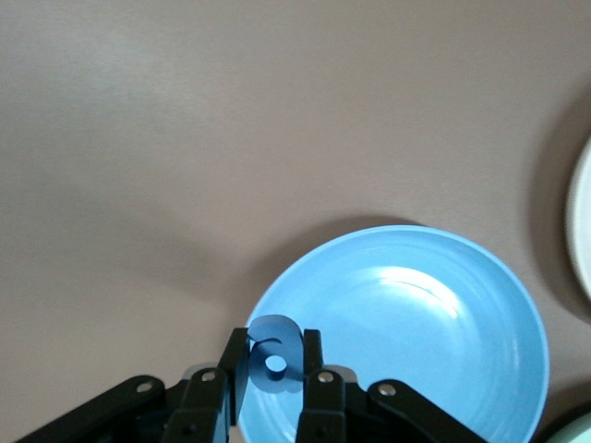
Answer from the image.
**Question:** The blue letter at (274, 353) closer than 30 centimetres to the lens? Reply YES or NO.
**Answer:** YES.

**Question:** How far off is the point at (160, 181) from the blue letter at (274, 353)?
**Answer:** The blue letter at (274, 353) and the point at (160, 181) sit about 13.7 centimetres from each other.

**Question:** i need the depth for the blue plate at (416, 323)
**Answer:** From where the picture was taken, the blue plate at (416, 323) is about 23.8 centimetres away.

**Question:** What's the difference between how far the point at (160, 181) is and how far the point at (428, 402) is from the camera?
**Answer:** The point at (160, 181) sits deeper in the scene than the point at (428, 402), by 12.0 centimetres.

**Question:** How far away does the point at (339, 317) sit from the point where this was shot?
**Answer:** The distance between the lens and the point at (339, 317) is 23.3 centimetres.

